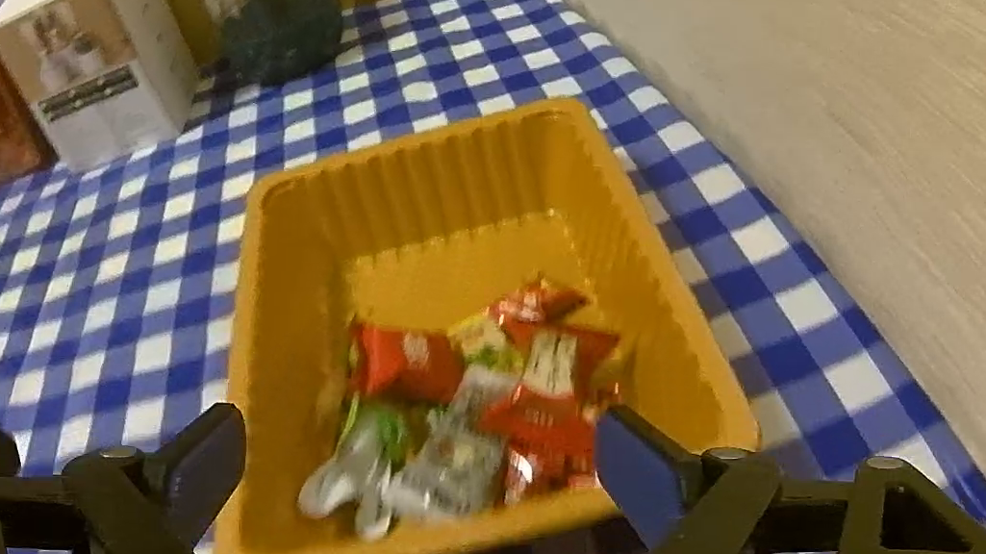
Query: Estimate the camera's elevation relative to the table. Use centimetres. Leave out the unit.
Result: 29.8
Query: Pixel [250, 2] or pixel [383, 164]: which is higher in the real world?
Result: pixel [250, 2]
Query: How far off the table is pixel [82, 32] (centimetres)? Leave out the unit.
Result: 13.6
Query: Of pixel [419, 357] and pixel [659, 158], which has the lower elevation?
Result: pixel [659, 158]
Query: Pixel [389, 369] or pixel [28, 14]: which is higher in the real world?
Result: pixel [28, 14]
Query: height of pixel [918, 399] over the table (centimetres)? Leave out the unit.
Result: 0.0
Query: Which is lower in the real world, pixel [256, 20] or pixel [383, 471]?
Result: pixel [383, 471]
